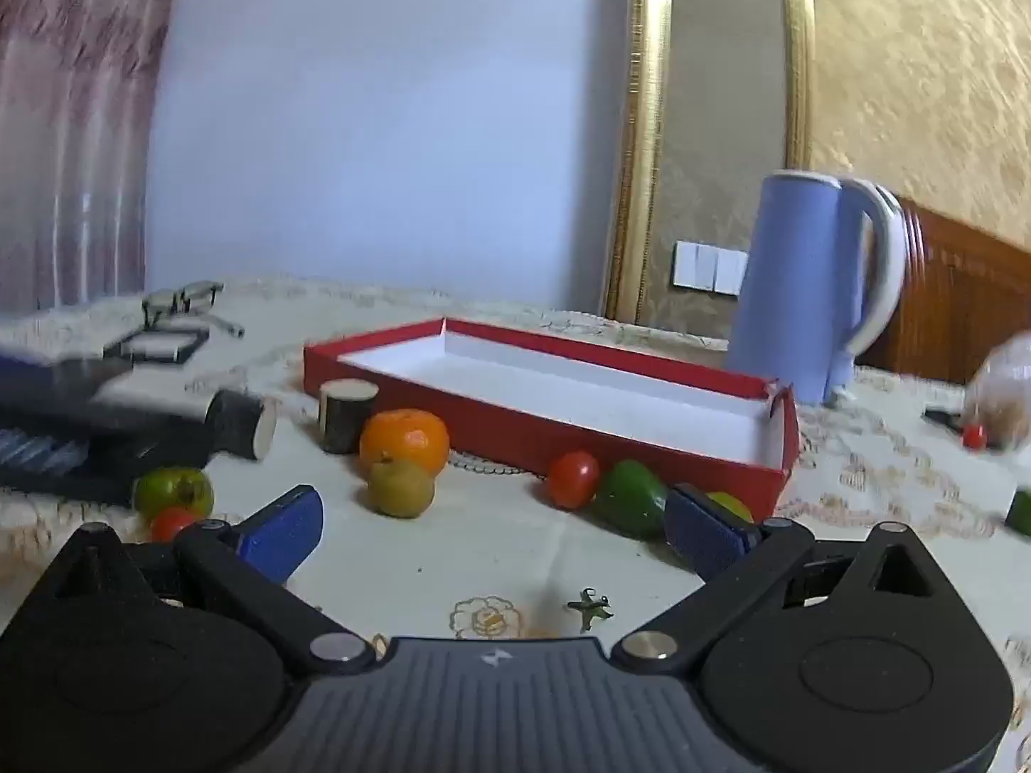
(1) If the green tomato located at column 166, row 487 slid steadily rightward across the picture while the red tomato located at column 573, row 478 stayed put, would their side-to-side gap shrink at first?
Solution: Yes
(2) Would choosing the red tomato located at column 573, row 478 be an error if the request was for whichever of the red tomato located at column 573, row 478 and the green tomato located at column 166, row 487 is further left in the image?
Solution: Yes
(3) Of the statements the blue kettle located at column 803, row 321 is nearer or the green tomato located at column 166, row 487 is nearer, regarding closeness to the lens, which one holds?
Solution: The green tomato is nearer
